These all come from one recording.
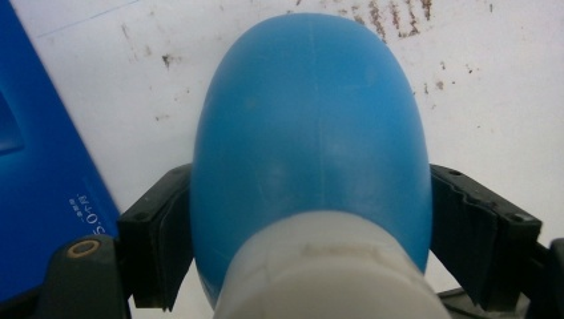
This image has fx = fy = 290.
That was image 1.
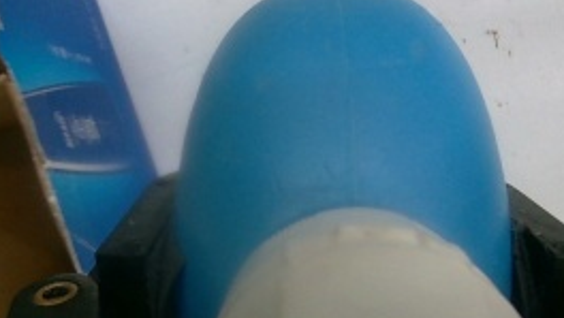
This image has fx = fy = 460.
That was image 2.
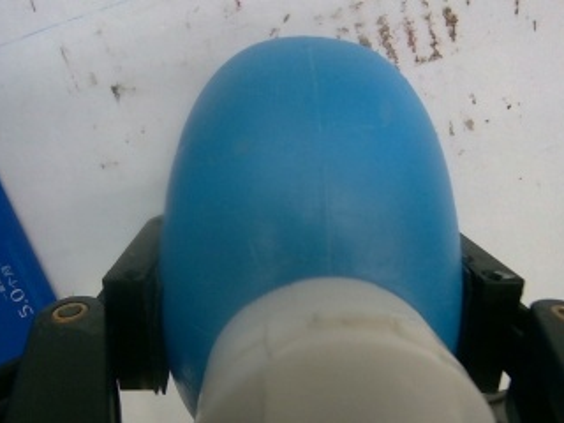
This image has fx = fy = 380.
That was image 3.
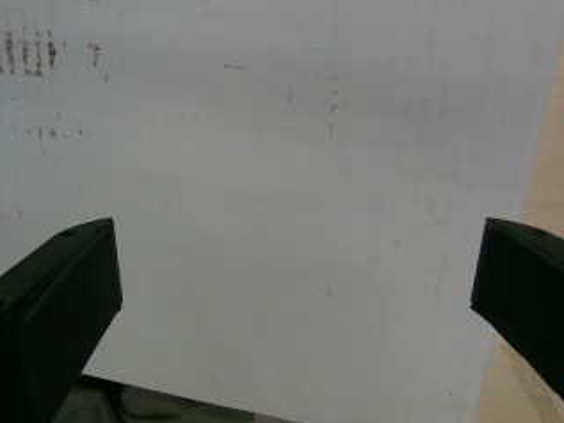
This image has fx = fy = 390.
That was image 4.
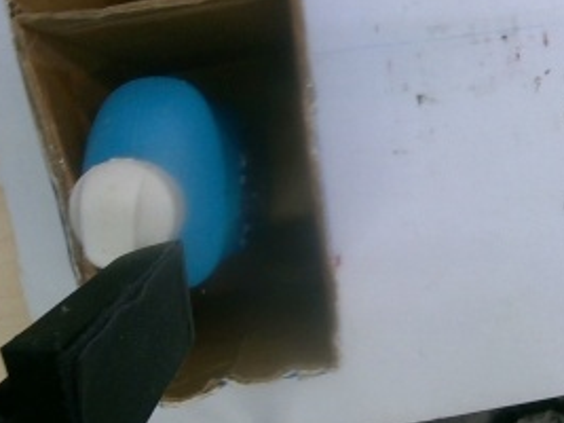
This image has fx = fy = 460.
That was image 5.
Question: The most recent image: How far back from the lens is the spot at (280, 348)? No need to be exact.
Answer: Approximately 21cm.

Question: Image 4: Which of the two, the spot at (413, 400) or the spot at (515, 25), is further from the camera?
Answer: The spot at (413, 400), it's more distant.

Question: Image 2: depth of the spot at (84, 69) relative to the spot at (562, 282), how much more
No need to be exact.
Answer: My estimate is 25cm.

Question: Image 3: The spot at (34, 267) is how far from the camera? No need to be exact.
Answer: 22cm or so.

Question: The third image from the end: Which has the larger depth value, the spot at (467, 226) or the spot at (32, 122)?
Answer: the spot at (467, 226)

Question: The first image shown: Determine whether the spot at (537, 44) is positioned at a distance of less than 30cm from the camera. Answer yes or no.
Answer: Yes

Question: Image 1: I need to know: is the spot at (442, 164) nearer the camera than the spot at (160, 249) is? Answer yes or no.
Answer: No

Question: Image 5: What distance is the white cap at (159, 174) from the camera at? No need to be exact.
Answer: 14cm.

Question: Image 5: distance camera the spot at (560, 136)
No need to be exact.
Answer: Its depth is about 33cm.

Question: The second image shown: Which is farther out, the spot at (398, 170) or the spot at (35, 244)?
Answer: That's the spot at (35, 244).

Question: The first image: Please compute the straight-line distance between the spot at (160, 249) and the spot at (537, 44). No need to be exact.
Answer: Just about 27cm.

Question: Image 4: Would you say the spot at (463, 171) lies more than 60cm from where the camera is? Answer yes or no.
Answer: No

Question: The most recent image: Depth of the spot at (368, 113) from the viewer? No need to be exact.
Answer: I'd say 33cm.

